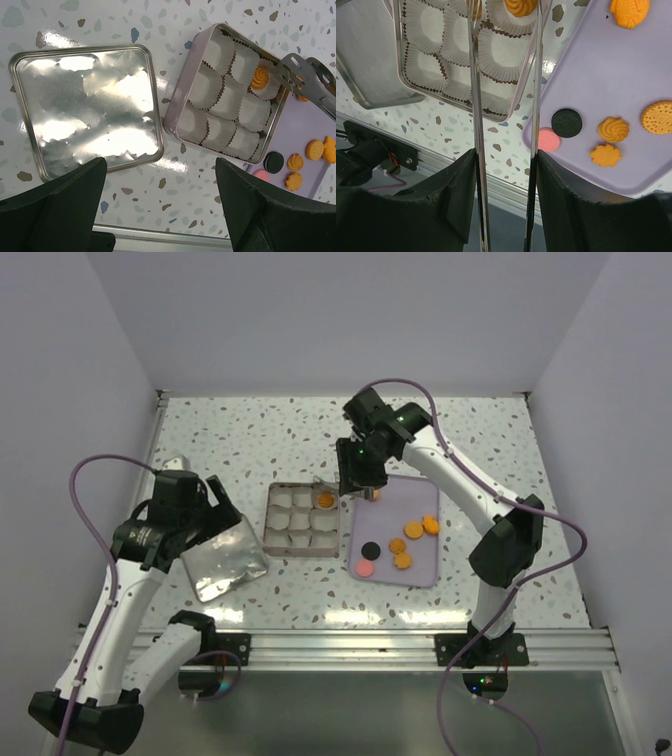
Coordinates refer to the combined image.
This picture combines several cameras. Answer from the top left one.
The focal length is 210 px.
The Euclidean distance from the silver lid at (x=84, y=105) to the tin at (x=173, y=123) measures 5.2 inches.
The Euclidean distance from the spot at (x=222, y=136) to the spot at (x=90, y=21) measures 10.7 inches.
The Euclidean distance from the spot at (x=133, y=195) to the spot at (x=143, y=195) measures 0.7 inches.
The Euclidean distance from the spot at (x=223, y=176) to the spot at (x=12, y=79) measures 11.0 inches.
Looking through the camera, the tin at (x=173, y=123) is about 12.0 inches away.
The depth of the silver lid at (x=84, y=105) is 11.6 inches.
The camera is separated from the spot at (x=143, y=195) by 13.8 inches.
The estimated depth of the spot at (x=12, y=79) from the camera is 10.0 inches.
